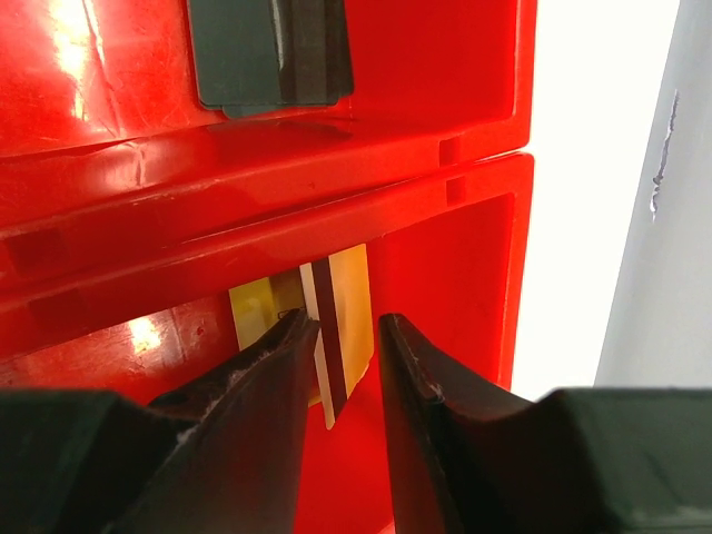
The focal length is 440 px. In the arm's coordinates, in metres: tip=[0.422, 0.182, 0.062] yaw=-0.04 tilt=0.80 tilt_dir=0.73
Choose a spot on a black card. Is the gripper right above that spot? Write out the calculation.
Black card: pixel (273, 50)
Going straight down, the gripper lands at: (340, 314)
Error right in the image ≈ -0.004 m
Error up in the image ≈ 0.086 m
Image right, in the arm's axes = (cos(yaw), sin(yaw)) = (cos(-0.04), sin(-0.04)) = (0.999, -0.040)
Image up, in the arm's axes = (-sin(yaw), cos(yaw)) = (0.040, 0.999)
Move = error right × image right + error up × image up = -0.004 × (0.999, -0.040) + 0.086 × (0.040, 0.999) = (-0.001, 0.086) m
Goal = tip + move = (0.422, 0.182) + (-0.001, 0.086) = (0.421, 0.268) m
Length of the move = √((-0.001)² + 0.086²) = 0.086 m
Lined up (within 0.02 m)? 0.086 ≥ 0.02, so no
